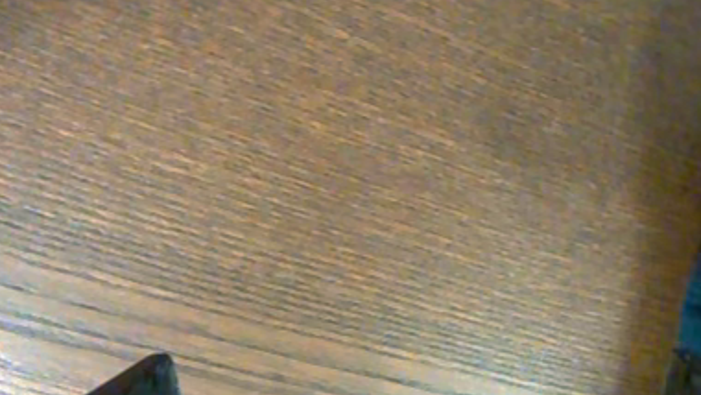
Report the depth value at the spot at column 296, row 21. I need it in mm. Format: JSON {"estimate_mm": 175}
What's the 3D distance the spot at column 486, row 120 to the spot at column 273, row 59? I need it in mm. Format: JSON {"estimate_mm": 66}
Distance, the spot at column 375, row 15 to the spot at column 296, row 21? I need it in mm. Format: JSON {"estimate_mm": 23}
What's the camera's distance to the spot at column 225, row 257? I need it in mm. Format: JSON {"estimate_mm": 181}
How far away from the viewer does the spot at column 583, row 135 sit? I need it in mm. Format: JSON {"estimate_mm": 181}
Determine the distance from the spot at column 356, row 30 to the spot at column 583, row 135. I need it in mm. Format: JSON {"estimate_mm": 77}
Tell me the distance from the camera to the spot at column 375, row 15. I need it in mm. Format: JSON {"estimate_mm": 176}
